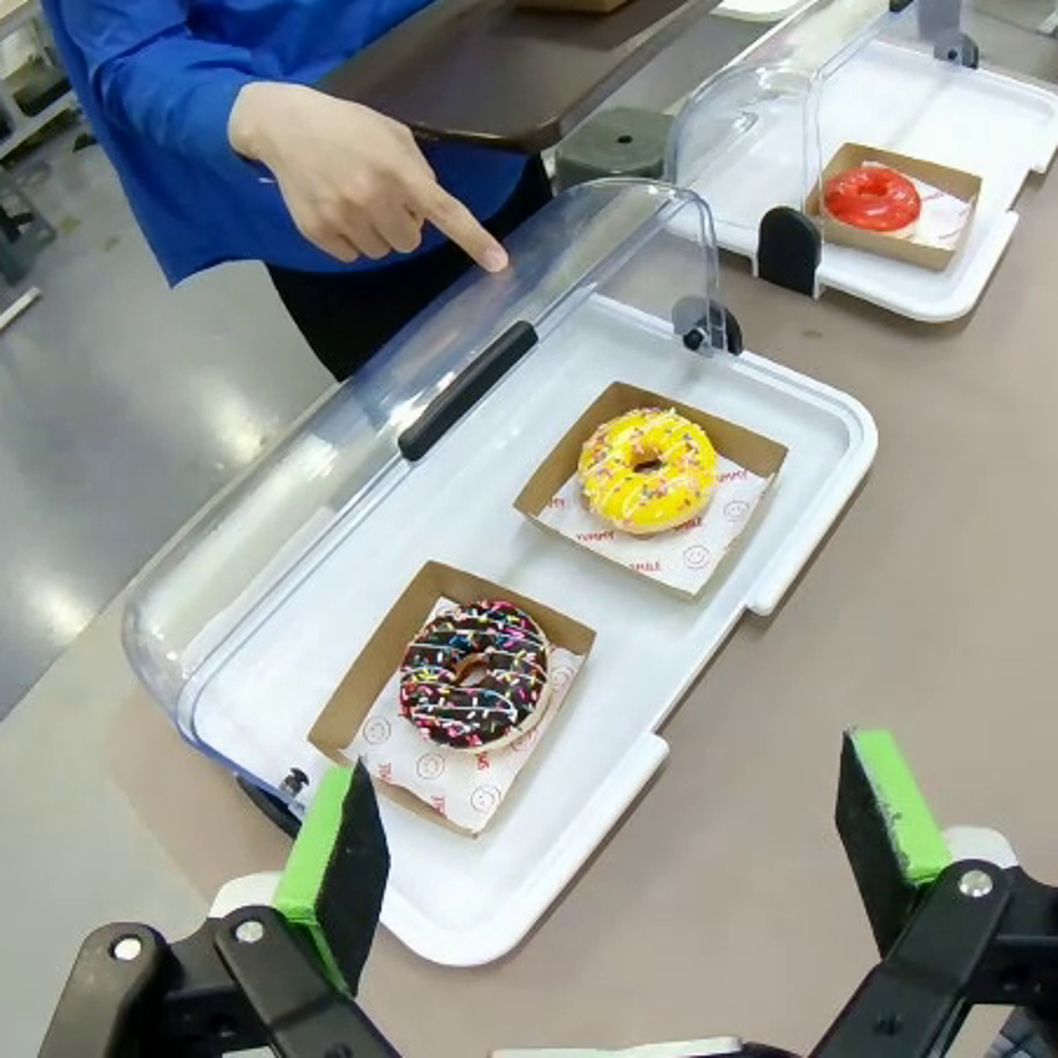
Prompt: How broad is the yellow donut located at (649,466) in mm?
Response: 91 millimeters wide.

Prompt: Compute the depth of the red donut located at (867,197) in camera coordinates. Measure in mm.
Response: 685 millimeters, roughly.

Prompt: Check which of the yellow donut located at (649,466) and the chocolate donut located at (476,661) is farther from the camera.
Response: The yellow donut is more distant.

